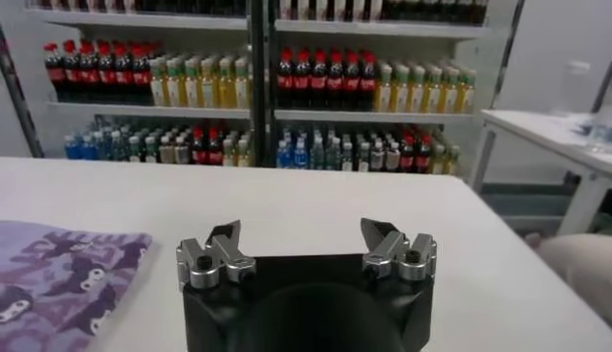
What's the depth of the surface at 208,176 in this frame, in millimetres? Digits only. 598
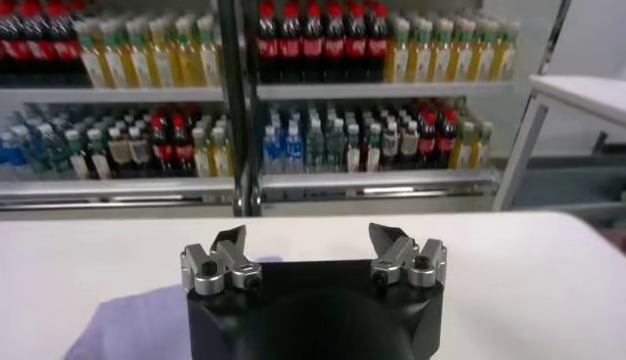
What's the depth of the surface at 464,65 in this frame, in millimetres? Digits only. 1086
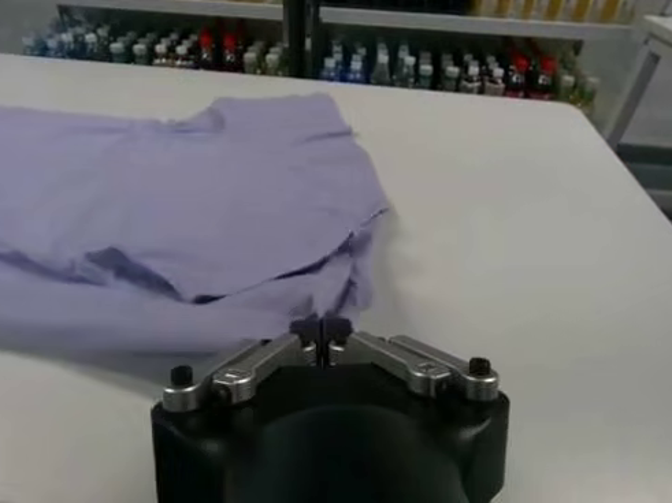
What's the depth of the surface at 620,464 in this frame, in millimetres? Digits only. 245
